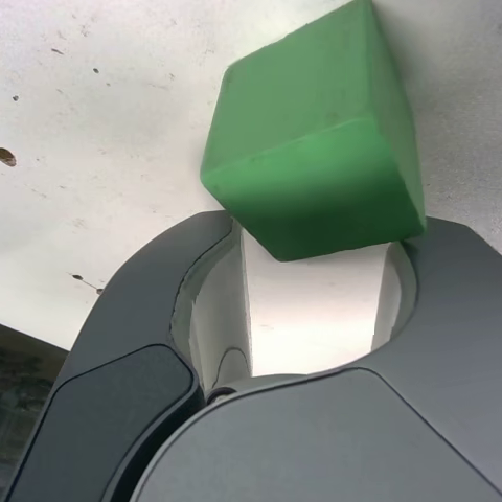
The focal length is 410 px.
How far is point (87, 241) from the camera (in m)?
0.202
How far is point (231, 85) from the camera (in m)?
0.100
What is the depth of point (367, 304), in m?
0.214
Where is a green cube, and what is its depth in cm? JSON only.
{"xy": [311, 162], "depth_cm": 7.7}
